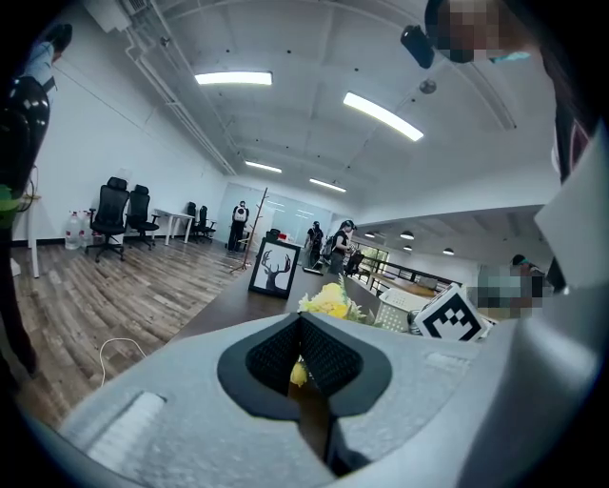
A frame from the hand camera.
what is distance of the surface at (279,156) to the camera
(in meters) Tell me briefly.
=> Roughly 4.55 metres.
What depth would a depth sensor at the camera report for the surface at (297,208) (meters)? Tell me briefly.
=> 5.21 metres from the camera.
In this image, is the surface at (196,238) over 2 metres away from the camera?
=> Yes
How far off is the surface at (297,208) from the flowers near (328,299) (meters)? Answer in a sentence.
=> They're about 5.15 metres apart.
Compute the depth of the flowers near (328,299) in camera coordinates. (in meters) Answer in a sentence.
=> It's 0.24 metres away.
